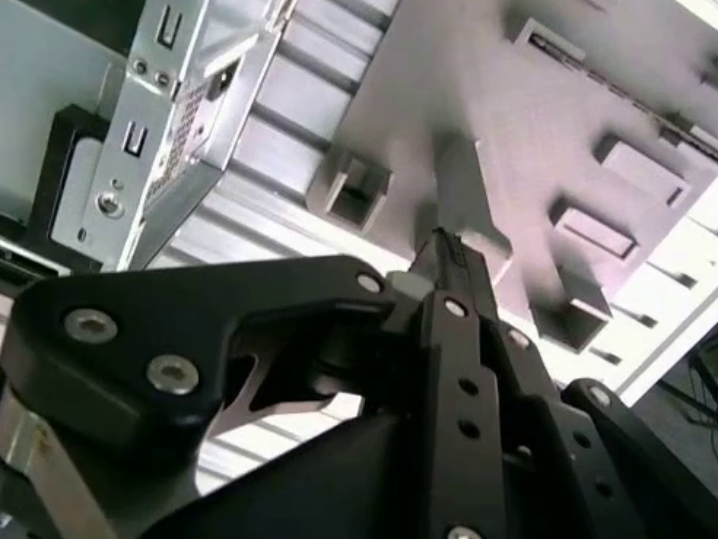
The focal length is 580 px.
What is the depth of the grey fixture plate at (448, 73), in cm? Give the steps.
Real size ≈ 21.5 cm
Edge pixels: (382, 45), (694, 201)
Apparent size = √((694 - 382)² + (201 - 45)²) = 349 px
Depth = focal length × real size / apparent size = 580 × 21.5 / 349 = 35.7 cm
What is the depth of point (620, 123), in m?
0.339
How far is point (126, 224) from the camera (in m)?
0.200
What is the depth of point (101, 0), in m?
0.209
